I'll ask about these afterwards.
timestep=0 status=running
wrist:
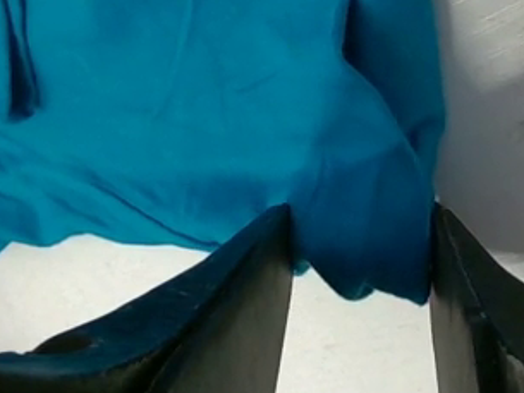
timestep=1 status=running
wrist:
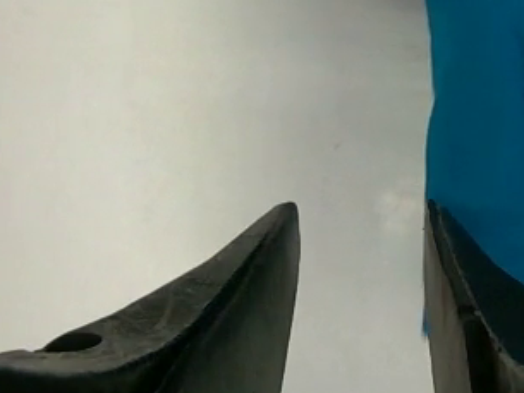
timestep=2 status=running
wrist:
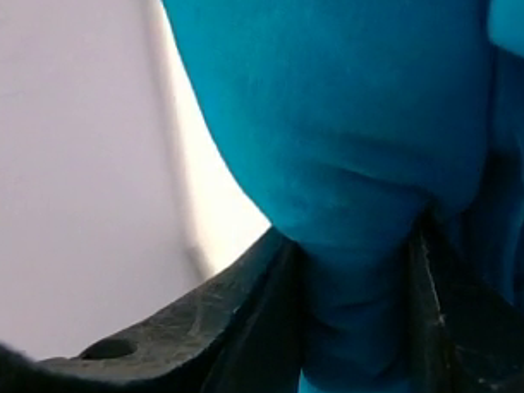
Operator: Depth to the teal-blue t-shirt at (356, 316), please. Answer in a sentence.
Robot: The picture puts the teal-blue t-shirt at (356, 316) at a depth of 126 millimeters.
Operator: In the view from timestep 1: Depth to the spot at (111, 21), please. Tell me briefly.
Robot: The spot at (111, 21) sits 299 millimeters from the camera.
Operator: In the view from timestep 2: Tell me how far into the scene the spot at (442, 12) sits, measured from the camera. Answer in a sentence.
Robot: The camera's distance to the spot at (442, 12) comes out to 99 millimeters.
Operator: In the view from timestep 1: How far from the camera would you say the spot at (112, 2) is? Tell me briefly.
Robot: The camera depth at the spot at (112, 2) is 296 millimeters.
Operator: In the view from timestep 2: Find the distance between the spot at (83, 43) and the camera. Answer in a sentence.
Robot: From where the picture was taken, the spot at (83, 43) is about 559 millimeters away.
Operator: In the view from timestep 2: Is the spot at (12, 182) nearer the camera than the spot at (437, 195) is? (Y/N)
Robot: N
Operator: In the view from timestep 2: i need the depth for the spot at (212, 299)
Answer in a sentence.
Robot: Measured from the camera, the spot at (212, 299) is 97 millimeters away.
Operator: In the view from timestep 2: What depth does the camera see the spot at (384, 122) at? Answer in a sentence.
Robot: In camera coordinates, the spot at (384, 122) has a depth of 106 millimeters.
